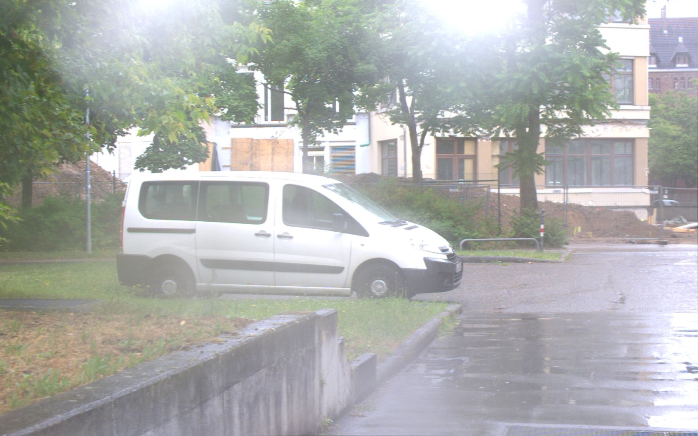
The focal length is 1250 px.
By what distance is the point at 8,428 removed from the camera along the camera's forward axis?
4322 millimetres

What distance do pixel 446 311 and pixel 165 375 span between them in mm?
9851

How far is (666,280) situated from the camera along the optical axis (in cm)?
2120

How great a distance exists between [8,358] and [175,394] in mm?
1200

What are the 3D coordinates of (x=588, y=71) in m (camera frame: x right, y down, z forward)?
(6.07, -3.55, 31.32)

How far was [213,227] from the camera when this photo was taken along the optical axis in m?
17.3

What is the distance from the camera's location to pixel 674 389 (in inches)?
403

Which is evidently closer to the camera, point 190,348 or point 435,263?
point 190,348

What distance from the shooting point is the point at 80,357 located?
596cm

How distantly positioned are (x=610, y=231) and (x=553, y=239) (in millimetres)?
20897

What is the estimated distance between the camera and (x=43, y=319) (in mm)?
8193

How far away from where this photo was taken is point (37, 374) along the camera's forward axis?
5.39 meters

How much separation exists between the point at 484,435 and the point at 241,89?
25871 mm

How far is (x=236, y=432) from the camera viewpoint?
6.14m

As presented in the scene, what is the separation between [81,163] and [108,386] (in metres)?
4.51

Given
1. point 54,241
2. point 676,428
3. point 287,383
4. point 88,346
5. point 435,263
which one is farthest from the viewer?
point 54,241

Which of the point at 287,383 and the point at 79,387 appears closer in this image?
the point at 79,387

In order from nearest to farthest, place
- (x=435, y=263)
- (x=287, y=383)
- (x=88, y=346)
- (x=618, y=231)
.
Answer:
(x=88, y=346), (x=287, y=383), (x=435, y=263), (x=618, y=231)

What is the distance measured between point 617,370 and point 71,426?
24.7 ft

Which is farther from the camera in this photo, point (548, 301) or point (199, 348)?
point (548, 301)

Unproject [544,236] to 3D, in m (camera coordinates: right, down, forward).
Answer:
(5.32, 0.62, 33.44)

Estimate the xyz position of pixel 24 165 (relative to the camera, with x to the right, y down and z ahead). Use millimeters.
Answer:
(-2350, -347, 9083)

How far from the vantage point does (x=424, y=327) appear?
44.4ft
